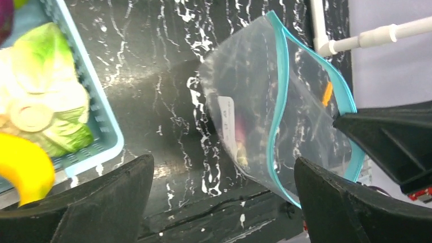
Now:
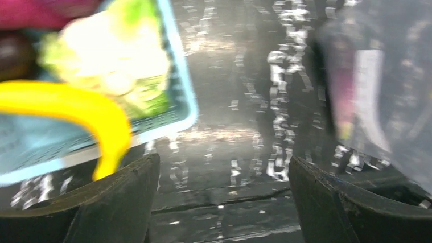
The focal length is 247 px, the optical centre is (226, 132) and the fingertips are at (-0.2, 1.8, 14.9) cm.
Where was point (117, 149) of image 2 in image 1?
[41, 186]
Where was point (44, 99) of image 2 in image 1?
out of view
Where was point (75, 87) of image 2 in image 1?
out of view
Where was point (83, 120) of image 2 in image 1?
out of view
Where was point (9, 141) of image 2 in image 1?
out of view
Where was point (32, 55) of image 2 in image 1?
out of view
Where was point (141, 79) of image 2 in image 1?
[59, 112]
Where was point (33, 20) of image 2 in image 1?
out of view
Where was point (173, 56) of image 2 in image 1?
[91, 89]
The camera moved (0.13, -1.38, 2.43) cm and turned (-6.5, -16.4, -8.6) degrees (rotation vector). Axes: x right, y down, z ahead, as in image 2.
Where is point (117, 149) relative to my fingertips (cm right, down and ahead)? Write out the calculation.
Match in image 1: (41, 186)
Lens distortion: small
With the camera's turn undone = (41, 186) rotated by (6.5, 16.4, 8.6) degrees = (132, 133)
Disparity in y = 133 − 149 = -16 px
Pixels from centre = 133 − 132 = 1 px
Depth = (focal length × move down − pixels from centre × move ahead) ÷ disparity = (247 × (-1.38) − 1 × 2.43) ÷ (-16) = (-340.86 − 2.43) ÷ (-16) = -343.29 ÷ (-16) = 21.5 cm
Right of the camera = (x − centre x) × depth ÷ focal length = (117 − 226) × 21.5 ÷ 247 = -9.5 cm
Down from the camera = (y − centre y) × depth ÷ focal length = (149 − 132) × 21.5 ÷ 247 = 1.5 cm
Offset = (right, down, depth) − fingertips = (-9.5, 1.5, 21.5) − (-0.2, 1.8, 14.9) = (-9.3, -0.3, 6.6) cm
Between the fingers? no
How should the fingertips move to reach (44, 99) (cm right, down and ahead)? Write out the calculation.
Match in image 1: out of view, so can't triangulate
Depth by eye ≈ 23.6 cm
Right of the camera ≈ -17.7 cm
Down from the camera ≈ -3.1 cm
Offset = (right, down, depth) − fingertips = (-17.7, -3.1, 23.6) − (-0.2, 1.8, 14.9) = (-17.5, -4.9, 8.7) cm
Between the fingers? no
